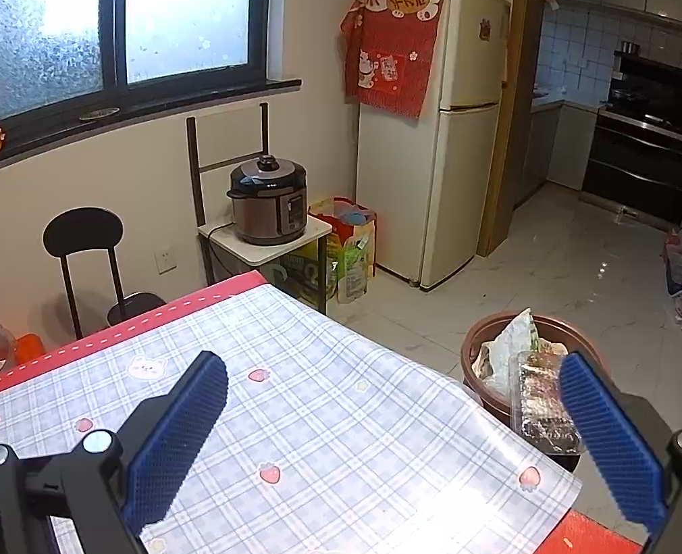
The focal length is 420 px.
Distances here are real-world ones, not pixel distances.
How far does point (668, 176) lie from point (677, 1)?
146.6 cm

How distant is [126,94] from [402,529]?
151.3cm

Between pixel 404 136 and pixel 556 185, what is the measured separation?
2.164 metres

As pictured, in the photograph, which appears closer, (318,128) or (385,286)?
(318,128)

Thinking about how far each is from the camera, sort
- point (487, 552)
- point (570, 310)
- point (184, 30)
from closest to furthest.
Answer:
point (487, 552) < point (184, 30) < point (570, 310)

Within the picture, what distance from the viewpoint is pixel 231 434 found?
48.6 cm

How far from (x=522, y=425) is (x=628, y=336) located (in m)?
1.609

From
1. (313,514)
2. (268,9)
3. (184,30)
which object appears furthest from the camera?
(268,9)

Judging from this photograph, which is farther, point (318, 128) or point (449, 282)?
point (449, 282)

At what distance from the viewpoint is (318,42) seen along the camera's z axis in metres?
1.638

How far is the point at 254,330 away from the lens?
651 millimetres

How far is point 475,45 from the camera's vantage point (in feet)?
4.637

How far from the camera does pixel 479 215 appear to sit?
2064 millimetres

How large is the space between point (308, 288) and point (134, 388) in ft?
4.385

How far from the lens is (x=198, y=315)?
26.78 inches

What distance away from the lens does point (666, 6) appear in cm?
193.1

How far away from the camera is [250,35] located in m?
1.554

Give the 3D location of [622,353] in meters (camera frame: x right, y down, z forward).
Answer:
(1.251, 0.377, 1.548)

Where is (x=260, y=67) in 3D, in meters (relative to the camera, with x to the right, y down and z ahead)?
(-0.379, -0.903, 1.643)

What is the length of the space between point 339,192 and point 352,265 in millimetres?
498

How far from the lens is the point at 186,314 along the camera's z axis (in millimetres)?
677

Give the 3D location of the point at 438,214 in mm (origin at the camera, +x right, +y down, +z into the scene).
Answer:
(418, -267, 1739)
